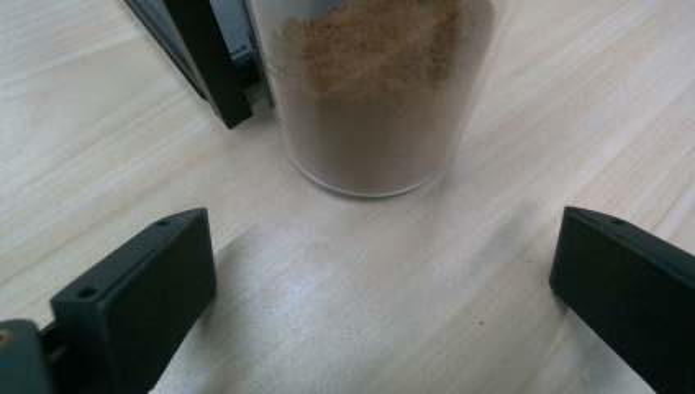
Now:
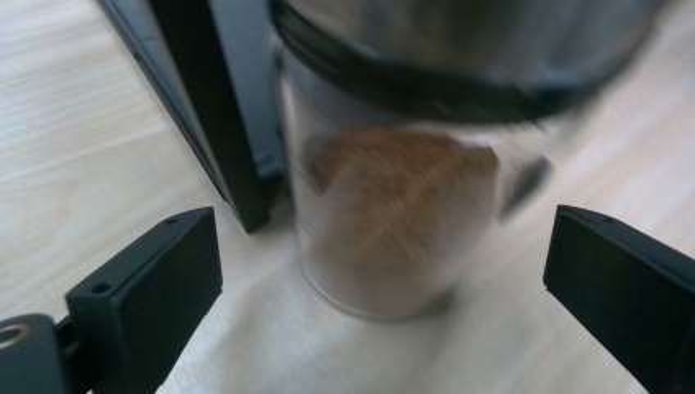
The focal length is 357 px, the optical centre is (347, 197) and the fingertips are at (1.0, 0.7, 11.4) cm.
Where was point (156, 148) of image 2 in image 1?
[128, 55]
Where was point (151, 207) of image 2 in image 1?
[127, 111]
